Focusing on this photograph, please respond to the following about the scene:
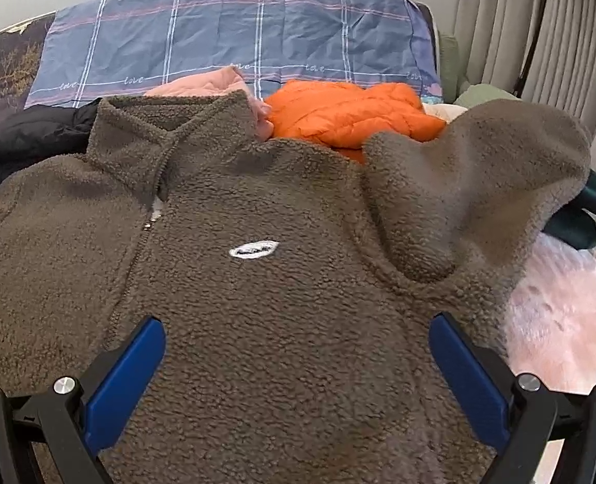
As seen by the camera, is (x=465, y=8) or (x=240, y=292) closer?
(x=240, y=292)

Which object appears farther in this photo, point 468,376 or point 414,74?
point 414,74

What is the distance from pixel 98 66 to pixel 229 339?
1.123 metres

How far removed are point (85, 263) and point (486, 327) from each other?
0.320 m

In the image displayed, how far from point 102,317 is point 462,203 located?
308 millimetres

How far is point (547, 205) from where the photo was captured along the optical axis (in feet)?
0.756

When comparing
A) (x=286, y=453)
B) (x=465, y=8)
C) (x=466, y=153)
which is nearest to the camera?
(x=286, y=453)

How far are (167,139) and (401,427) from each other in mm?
338

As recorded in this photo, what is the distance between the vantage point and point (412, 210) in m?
0.231

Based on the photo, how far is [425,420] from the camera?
15.5 cm

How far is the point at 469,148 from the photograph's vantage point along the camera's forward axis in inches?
11.36

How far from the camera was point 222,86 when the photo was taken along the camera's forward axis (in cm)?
41.9

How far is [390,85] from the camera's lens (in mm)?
502

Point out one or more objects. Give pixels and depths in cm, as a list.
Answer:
- brown fleece jacket (283, 200): 30.9 cm
- orange puffer jacket (350, 113): 36.7 cm
- plaid pillow (227, 29): 89.8 cm

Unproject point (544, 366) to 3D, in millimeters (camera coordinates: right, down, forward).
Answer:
(221, 115, 208)

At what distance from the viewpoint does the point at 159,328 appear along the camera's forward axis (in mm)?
104

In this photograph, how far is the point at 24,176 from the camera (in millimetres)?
300

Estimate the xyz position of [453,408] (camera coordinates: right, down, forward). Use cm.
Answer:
(9.3, 10.1, 15.8)
